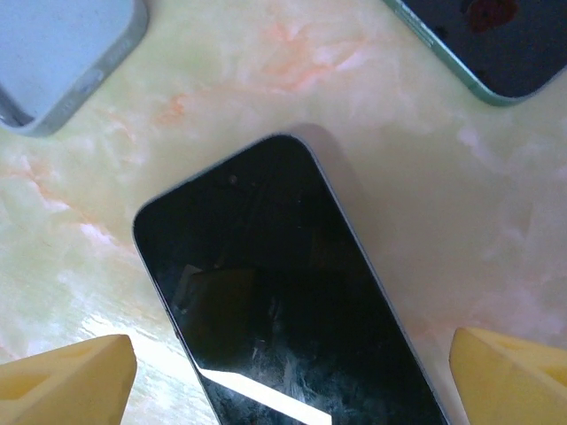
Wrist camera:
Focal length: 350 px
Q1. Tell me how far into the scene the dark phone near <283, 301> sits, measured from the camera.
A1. Looks like 0.114 meters.

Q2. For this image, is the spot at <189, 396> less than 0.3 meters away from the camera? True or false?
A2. True.

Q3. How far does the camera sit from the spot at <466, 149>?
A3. I'd say 0.117 meters.

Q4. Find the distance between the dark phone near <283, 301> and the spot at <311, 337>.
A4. I'd say 0.015 meters.

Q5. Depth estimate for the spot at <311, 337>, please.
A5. I'd estimate 0.113 meters.

